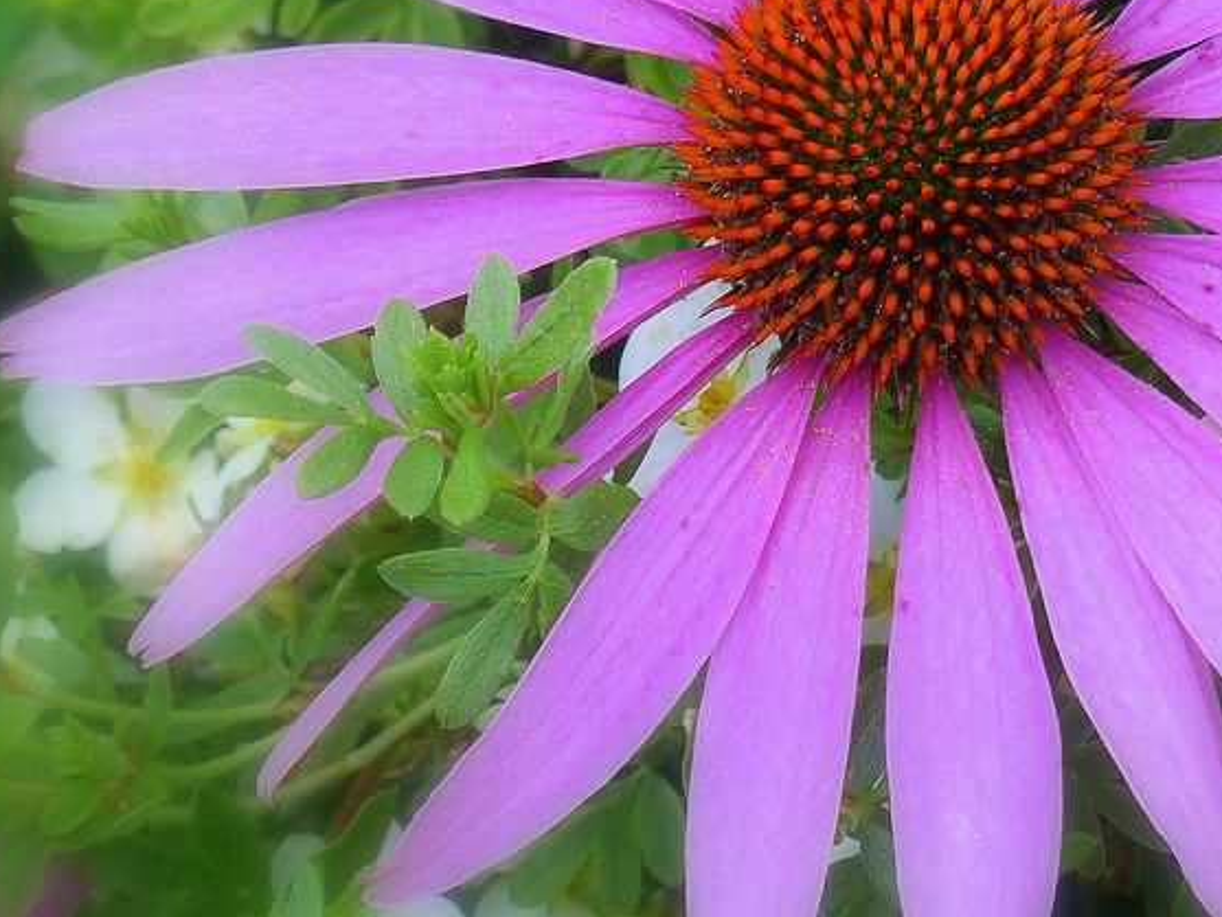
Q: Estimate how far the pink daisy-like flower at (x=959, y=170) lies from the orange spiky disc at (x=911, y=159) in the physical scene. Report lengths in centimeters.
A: approx 0.3 cm
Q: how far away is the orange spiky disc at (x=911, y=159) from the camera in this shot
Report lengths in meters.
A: Approximately 0.233 m.
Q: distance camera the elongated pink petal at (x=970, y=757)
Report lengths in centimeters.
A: 21.6 cm or so.
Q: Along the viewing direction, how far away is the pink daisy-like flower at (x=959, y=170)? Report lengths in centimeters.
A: Maybe 23.2 cm.
